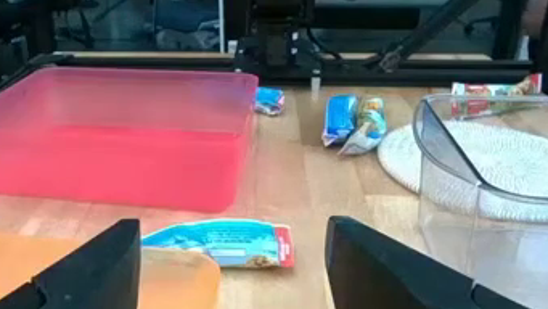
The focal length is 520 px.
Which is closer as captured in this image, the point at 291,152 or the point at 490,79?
the point at 291,152

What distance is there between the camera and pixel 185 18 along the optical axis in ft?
7.968

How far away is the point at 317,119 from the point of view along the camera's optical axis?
2.107 ft

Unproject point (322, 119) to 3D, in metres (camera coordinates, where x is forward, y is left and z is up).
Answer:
(0.643, -0.054, 0.042)

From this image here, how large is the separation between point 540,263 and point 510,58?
60.9 cm

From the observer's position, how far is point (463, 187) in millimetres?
337

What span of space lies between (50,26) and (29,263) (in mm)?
2076

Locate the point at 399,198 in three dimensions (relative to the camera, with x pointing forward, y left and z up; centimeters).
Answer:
(47.7, -10.6, -3.8)

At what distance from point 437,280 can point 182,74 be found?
0.528 metres

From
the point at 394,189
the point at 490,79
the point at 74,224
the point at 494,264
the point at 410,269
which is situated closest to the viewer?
the point at 410,269

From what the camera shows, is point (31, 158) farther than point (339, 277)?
Yes

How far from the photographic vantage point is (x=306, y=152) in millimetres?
559

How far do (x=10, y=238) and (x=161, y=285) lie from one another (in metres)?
0.089

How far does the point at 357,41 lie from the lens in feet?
3.421

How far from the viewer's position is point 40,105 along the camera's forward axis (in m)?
0.557

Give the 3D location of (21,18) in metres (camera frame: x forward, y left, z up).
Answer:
(2.048, 1.063, 0.576)

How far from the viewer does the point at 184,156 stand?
1.371 ft

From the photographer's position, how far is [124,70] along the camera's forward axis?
580 mm

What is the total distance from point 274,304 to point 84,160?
0.661 ft

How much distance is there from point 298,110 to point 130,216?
12.00 inches

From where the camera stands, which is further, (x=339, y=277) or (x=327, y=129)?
(x=327, y=129)

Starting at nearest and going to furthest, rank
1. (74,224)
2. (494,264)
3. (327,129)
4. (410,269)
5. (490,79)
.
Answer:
(410,269) < (494,264) < (74,224) < (327,129) < (490,79)

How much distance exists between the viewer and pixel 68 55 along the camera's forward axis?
0.823 m
